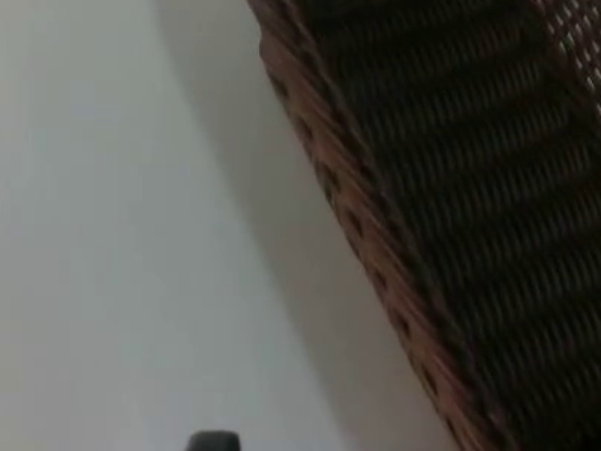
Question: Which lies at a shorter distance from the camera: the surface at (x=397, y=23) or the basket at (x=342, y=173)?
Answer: The basket at (x=342, y=173).

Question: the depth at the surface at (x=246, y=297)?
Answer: 39.0 cm.

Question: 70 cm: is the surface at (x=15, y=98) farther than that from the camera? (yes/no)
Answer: No.

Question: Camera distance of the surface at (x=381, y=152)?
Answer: 42.6 cm.

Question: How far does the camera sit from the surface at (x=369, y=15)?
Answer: 45.8 cm.

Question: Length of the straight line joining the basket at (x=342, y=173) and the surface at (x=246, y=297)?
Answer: 6.8 cm.

